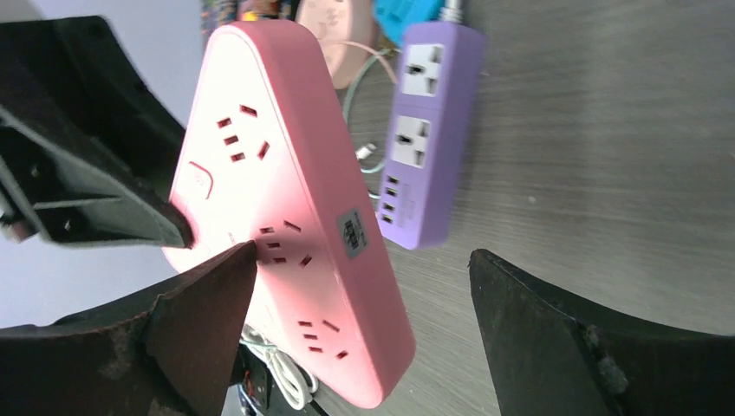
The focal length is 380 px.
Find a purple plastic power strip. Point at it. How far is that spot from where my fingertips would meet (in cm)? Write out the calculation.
Where the fingertips would meet: pixel (361, 251), depth ≈ 14.9 cm
Purple plastic power strip: pixel (442, 54), depth ≈ 24.3 cm
Ahead = object depth - fingertip depth = 24.3 - 14.9 = 9.4 cm
Right of the fingertips ≈ 5.0 cm
Down from the fingertips ≈ -11.8 cm
Total distance = √(ahead² + right² + down²) = √(9.4² + 5.0² + (-11.8)²) = 15.9 cm
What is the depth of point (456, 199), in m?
0.28
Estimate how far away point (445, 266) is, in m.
0.29
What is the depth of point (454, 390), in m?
0.29
